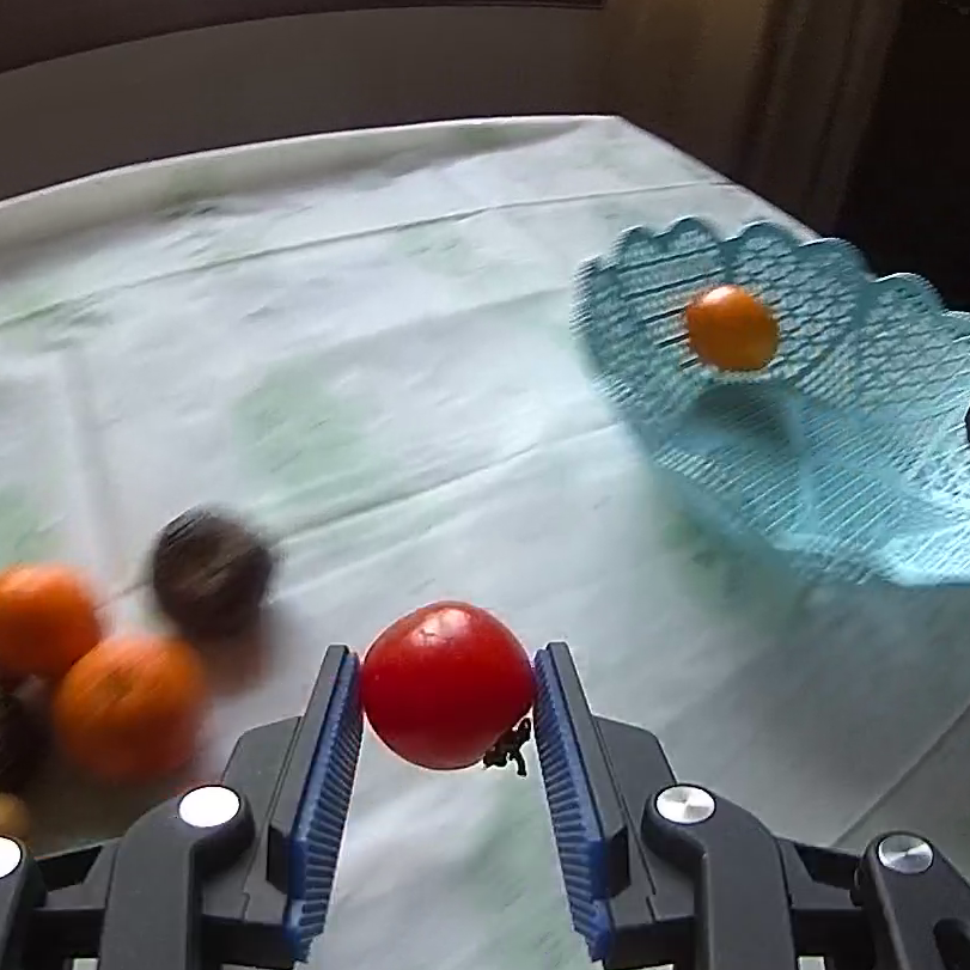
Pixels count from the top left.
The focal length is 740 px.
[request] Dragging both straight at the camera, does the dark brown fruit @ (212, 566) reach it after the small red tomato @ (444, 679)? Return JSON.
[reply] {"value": "yes"}
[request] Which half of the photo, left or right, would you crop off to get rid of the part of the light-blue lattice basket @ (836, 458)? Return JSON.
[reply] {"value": "right"}
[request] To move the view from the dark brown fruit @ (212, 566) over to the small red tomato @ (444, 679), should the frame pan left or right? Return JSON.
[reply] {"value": "right"}
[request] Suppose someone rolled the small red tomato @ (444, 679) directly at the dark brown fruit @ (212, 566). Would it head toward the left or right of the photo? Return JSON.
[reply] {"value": "left"}
